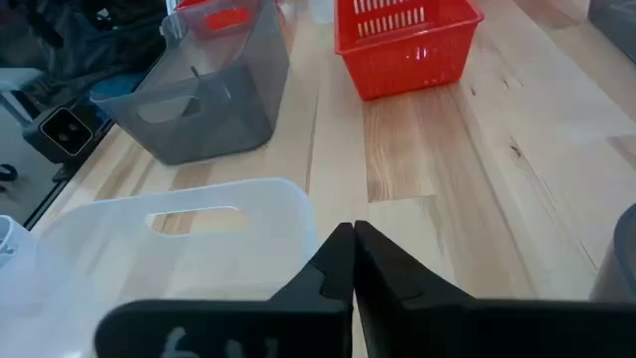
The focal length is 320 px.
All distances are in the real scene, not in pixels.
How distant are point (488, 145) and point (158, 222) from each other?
26.9cm

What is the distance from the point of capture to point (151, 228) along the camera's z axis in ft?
0.875

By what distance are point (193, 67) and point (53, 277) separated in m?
0.317

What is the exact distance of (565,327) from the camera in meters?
0.034

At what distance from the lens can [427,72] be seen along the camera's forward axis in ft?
0.912

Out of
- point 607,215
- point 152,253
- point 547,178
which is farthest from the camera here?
point 152,253

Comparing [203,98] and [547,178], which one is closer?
[547,178]

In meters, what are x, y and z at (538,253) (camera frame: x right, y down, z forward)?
(0.120, 0.040, 0.177)

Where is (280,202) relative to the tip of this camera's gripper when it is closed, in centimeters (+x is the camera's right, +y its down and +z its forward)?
(-3.0, -0.8, 4.8)

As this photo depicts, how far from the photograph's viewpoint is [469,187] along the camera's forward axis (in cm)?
21.5

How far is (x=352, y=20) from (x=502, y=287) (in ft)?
1.079

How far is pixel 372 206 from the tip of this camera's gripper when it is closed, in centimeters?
11.9

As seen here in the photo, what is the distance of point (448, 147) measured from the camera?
243 mm

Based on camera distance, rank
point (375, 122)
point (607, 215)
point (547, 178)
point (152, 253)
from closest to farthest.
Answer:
point (607, 215) < point (547, 178) < point (152, 253) < point (375, 122)

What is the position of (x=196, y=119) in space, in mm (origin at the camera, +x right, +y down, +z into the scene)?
(-106, -52, 275)

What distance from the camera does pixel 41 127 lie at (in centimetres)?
33.4

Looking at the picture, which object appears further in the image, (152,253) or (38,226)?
(38,226)

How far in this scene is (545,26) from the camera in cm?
31.4

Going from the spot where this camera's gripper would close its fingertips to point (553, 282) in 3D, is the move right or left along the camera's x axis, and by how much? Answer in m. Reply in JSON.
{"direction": "right", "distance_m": 0.109}

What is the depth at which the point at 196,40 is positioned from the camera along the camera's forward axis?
0.416 meters

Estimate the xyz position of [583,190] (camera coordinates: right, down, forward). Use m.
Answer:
(0.160, 0.006, 0.194)

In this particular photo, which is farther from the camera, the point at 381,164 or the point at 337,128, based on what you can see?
the point at 337,128

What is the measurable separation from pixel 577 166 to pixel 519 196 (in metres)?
0.045

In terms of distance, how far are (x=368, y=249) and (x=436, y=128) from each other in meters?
0.203

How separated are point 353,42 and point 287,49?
0.098 meters

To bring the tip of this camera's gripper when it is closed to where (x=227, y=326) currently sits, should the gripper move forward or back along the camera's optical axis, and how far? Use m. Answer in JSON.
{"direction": "back", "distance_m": 0.075}

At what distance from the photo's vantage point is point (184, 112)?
0.884 feet
